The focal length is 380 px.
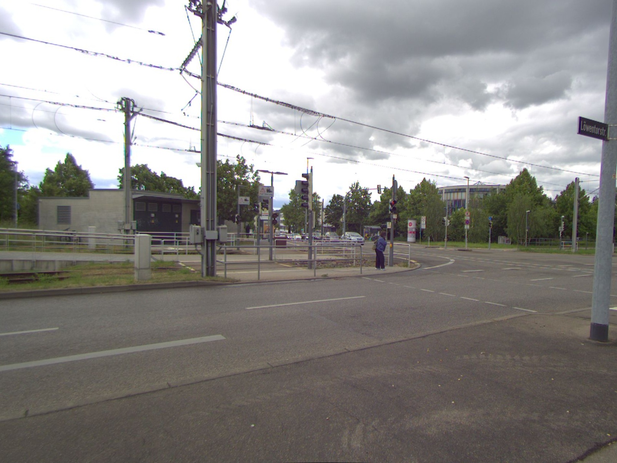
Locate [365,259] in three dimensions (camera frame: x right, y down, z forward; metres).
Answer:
(2.96, 1.40, 19.48)

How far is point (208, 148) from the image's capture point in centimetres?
1138

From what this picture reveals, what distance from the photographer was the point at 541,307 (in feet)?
24.3

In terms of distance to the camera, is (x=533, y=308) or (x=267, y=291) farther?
(x=267, y=291)

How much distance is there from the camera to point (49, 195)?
29.6m

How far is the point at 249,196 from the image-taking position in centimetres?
3117

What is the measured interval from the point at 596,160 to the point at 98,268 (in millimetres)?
13798

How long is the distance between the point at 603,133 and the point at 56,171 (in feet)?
160

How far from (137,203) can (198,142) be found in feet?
62.9

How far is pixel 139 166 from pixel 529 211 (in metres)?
54.4

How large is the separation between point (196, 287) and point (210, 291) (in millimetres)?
890

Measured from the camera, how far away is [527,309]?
7322mm

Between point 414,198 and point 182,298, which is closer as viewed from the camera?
point 182,298

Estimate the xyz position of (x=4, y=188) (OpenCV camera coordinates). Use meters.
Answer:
(-19.67, -2.64, 25.75)

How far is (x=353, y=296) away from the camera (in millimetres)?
8487

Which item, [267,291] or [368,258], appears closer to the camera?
[267,291]

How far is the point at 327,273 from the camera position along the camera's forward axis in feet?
41.0

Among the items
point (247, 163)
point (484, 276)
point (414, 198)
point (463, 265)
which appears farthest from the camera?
point (414, 198)

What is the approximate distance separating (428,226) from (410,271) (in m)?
49.9

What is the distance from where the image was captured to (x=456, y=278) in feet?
39.2

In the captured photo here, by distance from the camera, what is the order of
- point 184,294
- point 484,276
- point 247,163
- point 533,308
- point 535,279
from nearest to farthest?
1. point 533,308
2. point 184,294
3. point 535,279
4. point 484,276
5. point 247,163

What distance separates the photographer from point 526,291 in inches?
375

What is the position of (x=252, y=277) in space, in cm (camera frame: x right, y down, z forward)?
(-165, 130, 1133)
